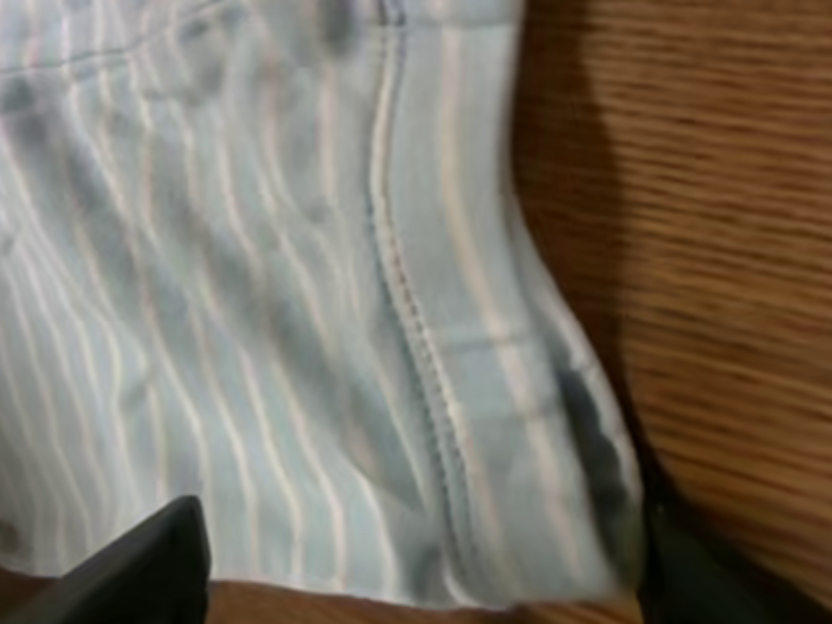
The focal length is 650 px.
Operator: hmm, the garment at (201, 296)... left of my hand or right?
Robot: left
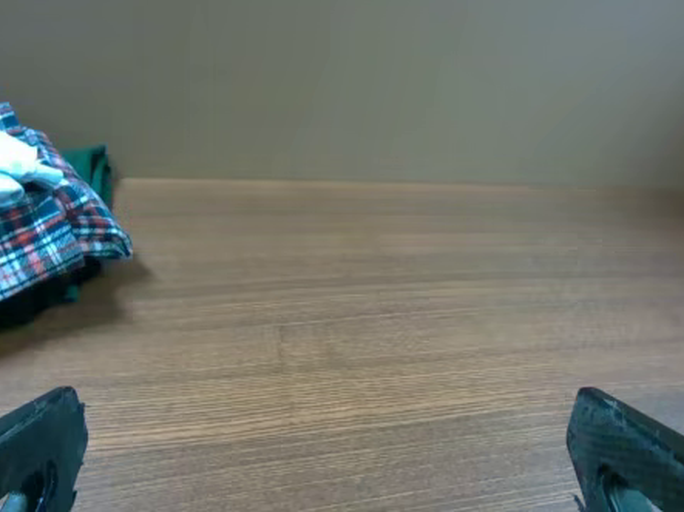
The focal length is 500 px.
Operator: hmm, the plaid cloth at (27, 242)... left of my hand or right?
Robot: left
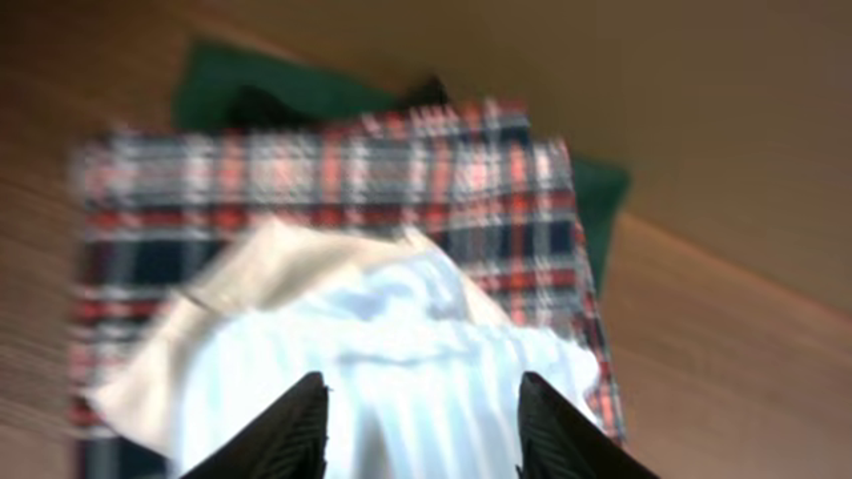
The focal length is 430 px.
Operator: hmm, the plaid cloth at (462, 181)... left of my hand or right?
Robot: right
